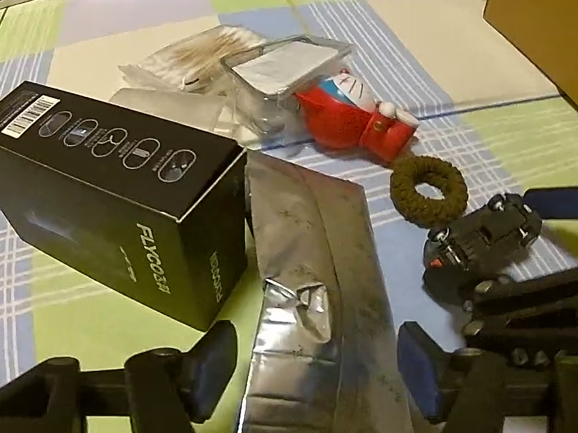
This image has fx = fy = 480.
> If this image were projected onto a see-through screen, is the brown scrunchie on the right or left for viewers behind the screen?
left
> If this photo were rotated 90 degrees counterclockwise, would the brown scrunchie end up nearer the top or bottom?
top
